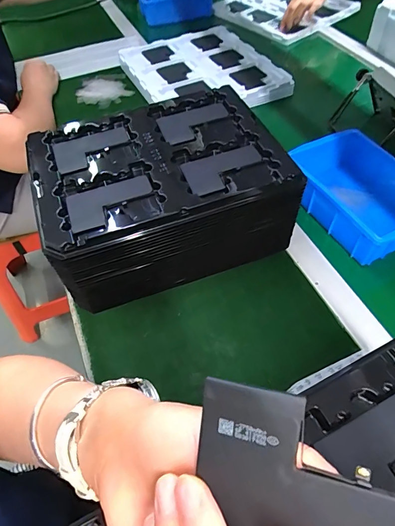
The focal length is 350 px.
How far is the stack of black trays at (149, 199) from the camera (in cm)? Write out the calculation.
Edge pixels: (41, 248), (305, 175)
Physical size ≈ 37.0 cm
Size in pixels = √((305 − 41)² + (248 − 175)²) = 274 px
Depth = focal length × physical size / size in pixels = 350 × 37.0 / 274 = 47.3 cm
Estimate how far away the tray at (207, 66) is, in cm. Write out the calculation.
Edge pixels: (120, 66), (289, 73)
Physical size ≈ 38.0 cm
Size in pixels = √((289 − 120)² + (73 − 66)²) = 169 px
Depth = focal length × physical size / size in pixels = 350 × 38.0 / 169 = 78.7 cm
